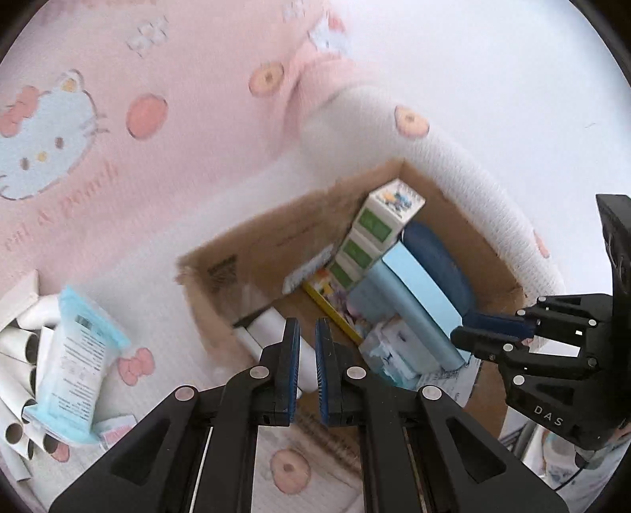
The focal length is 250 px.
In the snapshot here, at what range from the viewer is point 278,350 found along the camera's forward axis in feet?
0.307

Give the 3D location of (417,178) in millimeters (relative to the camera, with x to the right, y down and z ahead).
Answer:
(133, -102, 287)

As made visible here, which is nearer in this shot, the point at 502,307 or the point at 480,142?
the point at 502,307

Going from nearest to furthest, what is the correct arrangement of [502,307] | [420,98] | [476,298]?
1. [502,307]
2. [476,298]
3. [420,98]

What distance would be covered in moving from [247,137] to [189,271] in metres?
0.356

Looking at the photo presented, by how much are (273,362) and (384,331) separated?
0.209 meters

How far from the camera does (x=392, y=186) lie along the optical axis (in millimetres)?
275

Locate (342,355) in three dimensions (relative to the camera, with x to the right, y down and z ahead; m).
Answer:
(0.011, 0.038, 0.090)

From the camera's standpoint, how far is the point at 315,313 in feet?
1.058

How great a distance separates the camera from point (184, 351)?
245 mm

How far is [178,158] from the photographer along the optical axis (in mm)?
318

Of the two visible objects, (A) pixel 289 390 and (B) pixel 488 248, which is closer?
(A) pixel 289 390

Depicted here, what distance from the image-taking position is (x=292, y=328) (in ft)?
0.352

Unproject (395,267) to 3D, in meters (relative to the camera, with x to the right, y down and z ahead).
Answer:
(0.082, 0.011, 0.240)

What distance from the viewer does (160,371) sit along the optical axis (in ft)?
0.718

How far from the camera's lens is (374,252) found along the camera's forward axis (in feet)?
0.895

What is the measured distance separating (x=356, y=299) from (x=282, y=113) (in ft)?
1.068

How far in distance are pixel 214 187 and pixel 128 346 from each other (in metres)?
0.287

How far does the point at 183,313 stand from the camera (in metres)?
0.269

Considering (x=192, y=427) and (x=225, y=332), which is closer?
(x=192, y=427)

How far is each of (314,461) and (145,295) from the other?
0.979 feet

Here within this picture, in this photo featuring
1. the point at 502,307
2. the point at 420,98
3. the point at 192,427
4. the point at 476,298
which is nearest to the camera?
the point at 192,427

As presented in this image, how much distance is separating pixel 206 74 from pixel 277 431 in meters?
0.495
